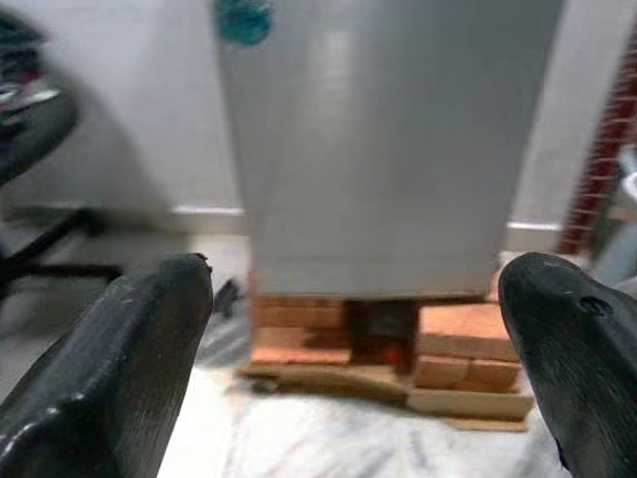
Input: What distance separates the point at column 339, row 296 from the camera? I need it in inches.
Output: 34.5 in
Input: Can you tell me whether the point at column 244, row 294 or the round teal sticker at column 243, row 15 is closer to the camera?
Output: The round teal sticker at column 243, row 15
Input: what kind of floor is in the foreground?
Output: pale, glossy floor with grey veining
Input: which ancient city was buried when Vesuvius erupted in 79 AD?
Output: Pompeii was buried by the eruption, along with nearby Herculaneum.
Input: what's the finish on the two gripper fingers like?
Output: glossy, smooth and black
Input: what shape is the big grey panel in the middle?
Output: roughly rectangular, narrowing toward the bottom
